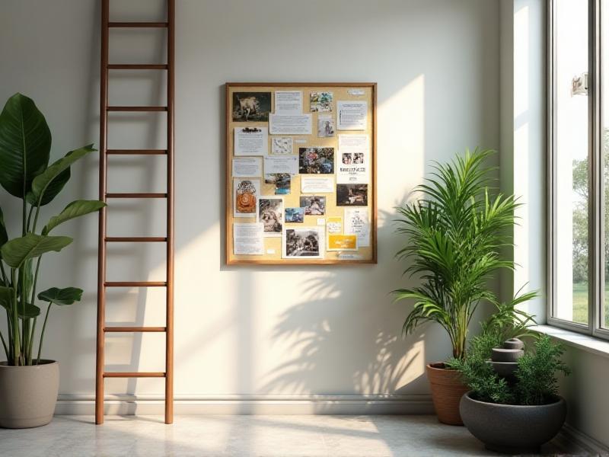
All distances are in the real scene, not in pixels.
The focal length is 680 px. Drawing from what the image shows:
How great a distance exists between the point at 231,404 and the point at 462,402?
1.52m

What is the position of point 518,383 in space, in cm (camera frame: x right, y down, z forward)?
(105, 76, 336)

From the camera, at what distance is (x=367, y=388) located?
14.2ft

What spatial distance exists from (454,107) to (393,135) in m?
0.45

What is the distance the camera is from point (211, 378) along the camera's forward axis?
4.31 m

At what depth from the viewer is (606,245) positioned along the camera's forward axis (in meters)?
3.40

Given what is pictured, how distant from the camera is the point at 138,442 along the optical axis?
366 centimetres

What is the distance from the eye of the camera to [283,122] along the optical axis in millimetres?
4348

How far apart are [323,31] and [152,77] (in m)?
1.13

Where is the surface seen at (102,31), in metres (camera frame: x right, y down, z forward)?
(-1.26, -1.22, 4.25)

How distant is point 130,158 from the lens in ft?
14.3

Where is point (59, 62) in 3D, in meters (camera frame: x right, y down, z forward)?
(-1.57, -1.06, 4.37)

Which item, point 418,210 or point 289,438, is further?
point 418,210

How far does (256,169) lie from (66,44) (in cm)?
146

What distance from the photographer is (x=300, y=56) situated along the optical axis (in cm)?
438

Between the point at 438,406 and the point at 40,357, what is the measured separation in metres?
2.48

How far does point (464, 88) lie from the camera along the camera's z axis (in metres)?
4.43

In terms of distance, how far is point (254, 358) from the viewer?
170 inches

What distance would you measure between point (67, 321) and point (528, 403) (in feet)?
9.13
